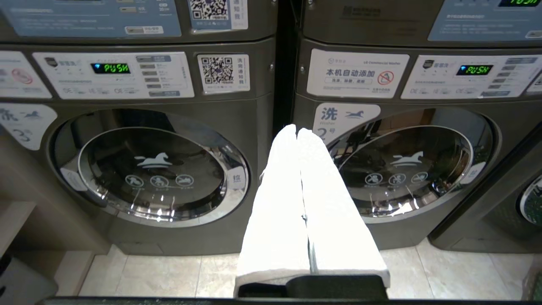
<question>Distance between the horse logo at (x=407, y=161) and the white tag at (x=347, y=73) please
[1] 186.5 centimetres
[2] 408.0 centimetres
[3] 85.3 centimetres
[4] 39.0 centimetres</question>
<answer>[4] 39.0 centimetres</answer>
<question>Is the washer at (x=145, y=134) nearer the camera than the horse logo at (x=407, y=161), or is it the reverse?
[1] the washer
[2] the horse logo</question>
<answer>[1] the washer</answer>
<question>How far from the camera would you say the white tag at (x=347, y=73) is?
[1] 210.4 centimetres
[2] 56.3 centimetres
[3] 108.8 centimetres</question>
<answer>[2] 56.3 centimetres</answer>
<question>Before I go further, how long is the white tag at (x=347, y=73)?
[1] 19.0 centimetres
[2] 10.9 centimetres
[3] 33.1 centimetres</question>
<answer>[1] 19.0 centimetres</answer>
